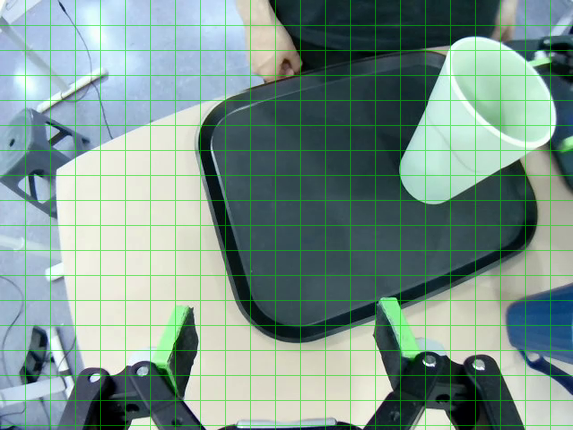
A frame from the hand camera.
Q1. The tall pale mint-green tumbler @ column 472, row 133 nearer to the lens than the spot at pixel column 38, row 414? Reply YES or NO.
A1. YES

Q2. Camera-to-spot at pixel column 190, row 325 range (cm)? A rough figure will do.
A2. 12 cm

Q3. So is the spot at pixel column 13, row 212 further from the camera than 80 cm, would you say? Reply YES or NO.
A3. YES

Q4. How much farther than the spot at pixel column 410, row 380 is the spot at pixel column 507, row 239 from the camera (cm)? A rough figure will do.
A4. 21 cm

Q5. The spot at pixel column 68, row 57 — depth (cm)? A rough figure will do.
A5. 152 cm

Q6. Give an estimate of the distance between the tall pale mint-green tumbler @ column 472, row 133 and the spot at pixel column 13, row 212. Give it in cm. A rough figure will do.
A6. 191 cm

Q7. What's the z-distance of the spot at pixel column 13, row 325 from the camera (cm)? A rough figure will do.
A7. 112 cm

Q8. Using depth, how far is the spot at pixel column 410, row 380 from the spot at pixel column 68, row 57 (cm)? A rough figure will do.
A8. 225 cm

